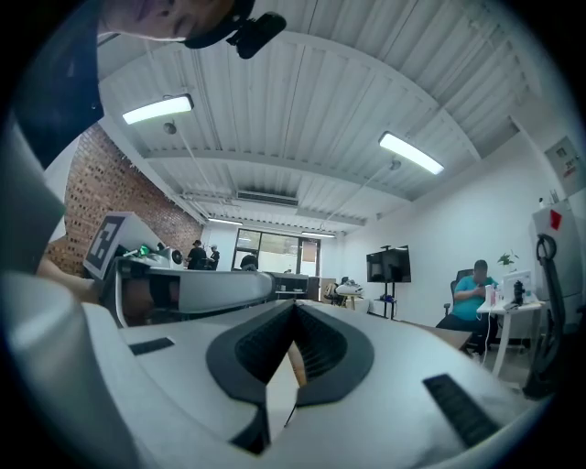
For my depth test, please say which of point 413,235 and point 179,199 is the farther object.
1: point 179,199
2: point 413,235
1
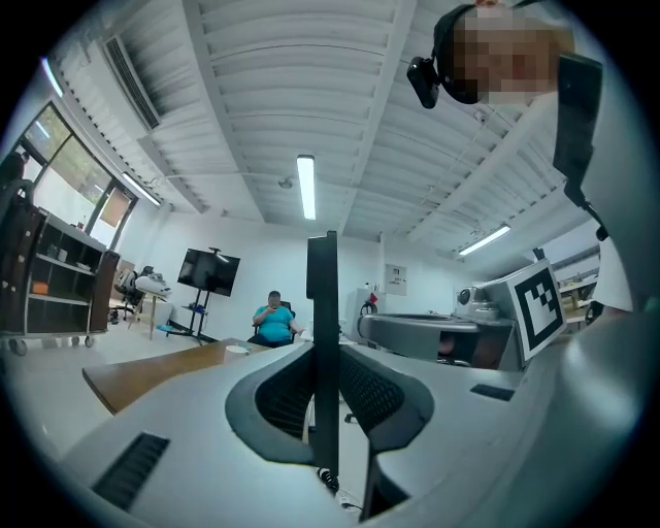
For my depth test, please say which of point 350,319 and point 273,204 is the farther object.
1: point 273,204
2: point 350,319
1
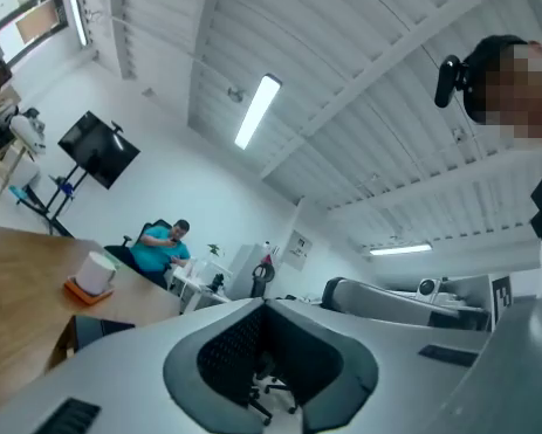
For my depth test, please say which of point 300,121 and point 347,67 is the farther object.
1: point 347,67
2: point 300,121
2
